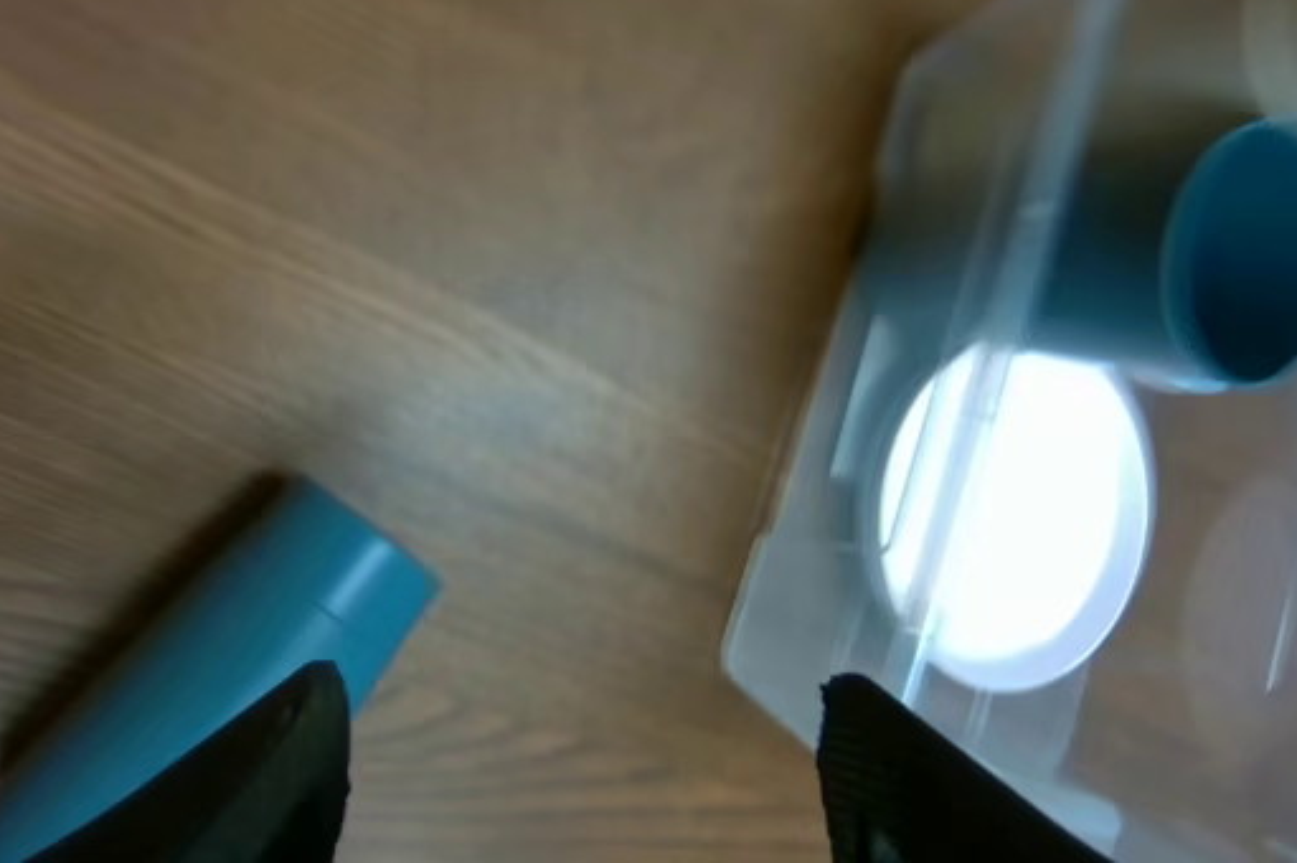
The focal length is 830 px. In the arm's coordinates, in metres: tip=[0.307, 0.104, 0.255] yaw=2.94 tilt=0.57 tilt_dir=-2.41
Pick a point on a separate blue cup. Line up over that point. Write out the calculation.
Separate blue cup: pixel (1237, 204)
Going straight down, the gripper lands at: (357, 484)
Offset right in the picture: about 0.310 m
Offset up in the picture: about 0.112 m
Picture right, in the arm's axes = (cos(yaw), sin(yaw)) = (cos(2.94), sin(2.94)) = (-0.980, 0.200)
Picture up, in the arm's axes = (-sin(yaw), cos(yaw)) = (-0.200, -0.980)
Move = offset right * picture right + offset up * picture up = 0.310 * (-0.980, 0.200) + 0.112 * (-0.200, -0.980) = (-0.326, -0.048) m
New position = tip + move = (0.307, 0.104) + (-0.326, -0.048) = (-0.019, 0.056) m
Length of the move = sqrt((-0.326)^2 + (-0.048)^2) = 0.330 m
Lined up before moving (within 0.02 m)? 0.330 >= 0.02, so no
